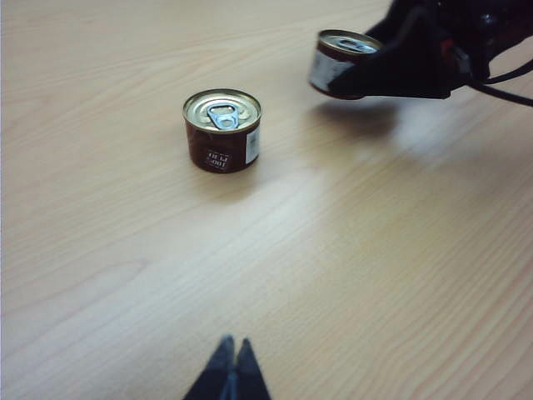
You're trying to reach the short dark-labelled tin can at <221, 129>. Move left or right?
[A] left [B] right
[A]
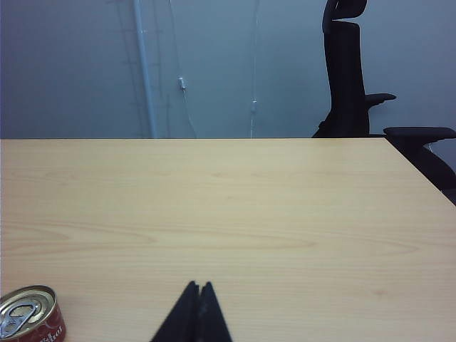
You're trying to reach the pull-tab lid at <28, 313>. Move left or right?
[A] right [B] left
[B]
